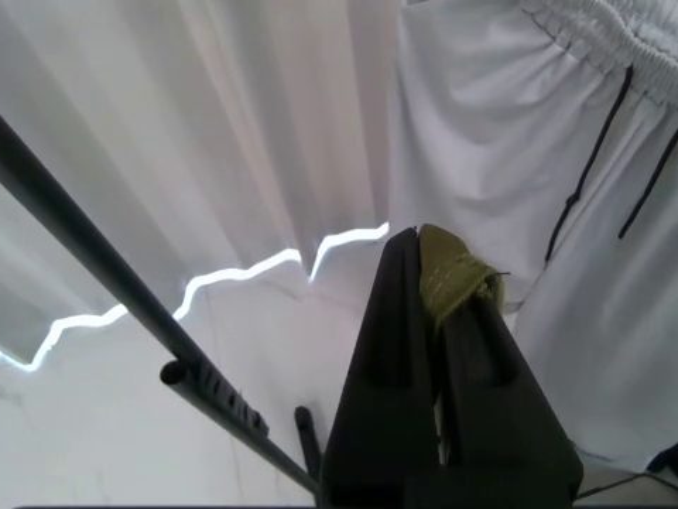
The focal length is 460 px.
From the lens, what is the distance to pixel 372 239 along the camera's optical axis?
55.35 inches

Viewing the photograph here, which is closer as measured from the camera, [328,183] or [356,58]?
[356,58]

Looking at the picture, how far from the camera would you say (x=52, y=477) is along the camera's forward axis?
3.701ft

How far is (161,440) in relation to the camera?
1141 mm

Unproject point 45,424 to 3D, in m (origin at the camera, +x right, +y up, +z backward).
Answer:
(-0.722, -0.423, -1.204)

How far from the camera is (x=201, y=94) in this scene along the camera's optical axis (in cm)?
93.2

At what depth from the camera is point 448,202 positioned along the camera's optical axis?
0.466 metres

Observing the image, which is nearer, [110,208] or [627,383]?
[627,383]

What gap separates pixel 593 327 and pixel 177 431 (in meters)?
1.018

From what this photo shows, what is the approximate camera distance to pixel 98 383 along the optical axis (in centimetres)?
125.1

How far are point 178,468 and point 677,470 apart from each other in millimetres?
1109

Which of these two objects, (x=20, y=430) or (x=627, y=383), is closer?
(x=627, y=383)

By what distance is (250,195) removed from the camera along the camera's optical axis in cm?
117.2

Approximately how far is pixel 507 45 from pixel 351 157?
0.863 meters

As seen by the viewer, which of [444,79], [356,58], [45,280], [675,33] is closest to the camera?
[675,33]

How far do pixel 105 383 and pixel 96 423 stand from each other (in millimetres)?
102

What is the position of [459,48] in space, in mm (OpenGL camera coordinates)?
(95, 162, -355)

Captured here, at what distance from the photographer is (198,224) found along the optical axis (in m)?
1.201

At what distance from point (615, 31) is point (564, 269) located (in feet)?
0.726

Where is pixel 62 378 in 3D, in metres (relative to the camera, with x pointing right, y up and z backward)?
(-0.721, -0.325, -1.273)

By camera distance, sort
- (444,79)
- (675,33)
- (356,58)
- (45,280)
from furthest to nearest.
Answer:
1. (45,280)
2. (356,58)
3. (444,79)
4. (675,33)

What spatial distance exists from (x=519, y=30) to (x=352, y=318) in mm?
1008

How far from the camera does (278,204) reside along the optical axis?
46.44 inches
